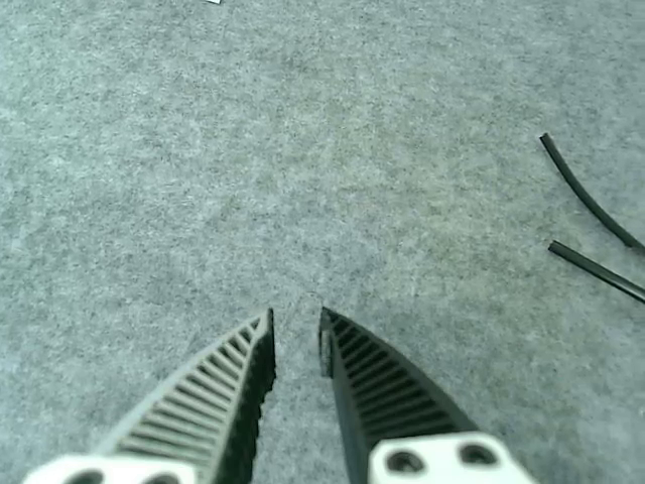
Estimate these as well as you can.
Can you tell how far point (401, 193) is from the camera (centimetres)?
22.8cm from the camera.
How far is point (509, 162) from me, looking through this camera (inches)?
9.3in.
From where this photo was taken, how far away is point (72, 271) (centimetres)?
About 20.8cm.
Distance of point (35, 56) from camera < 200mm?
No
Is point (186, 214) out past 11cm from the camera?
Yes
